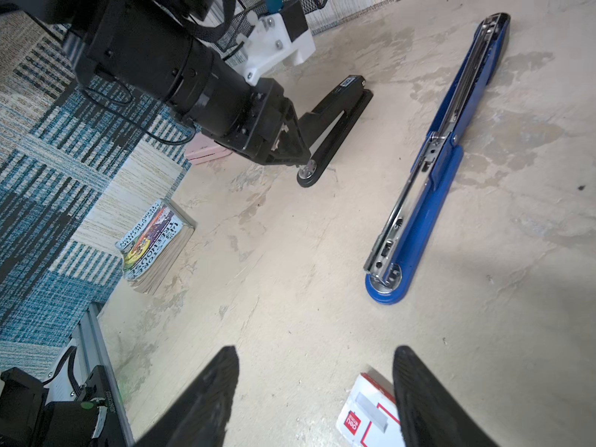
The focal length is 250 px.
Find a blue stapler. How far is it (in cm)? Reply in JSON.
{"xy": [430, 174], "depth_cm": 21.4}
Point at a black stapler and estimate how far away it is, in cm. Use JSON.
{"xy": [339, 104], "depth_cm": 32.1}
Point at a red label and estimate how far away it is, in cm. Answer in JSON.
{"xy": [368, 418], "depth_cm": 17.5}
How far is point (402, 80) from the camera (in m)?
0.33
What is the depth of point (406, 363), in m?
0.08
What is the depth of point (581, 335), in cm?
14.5
